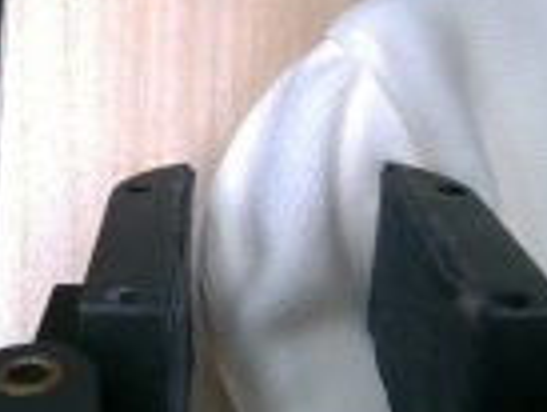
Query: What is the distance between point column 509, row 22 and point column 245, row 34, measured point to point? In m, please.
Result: 0.039 m
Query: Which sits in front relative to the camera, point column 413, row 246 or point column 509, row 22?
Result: point column 413, row 246
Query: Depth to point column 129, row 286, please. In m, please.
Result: 0.073 m
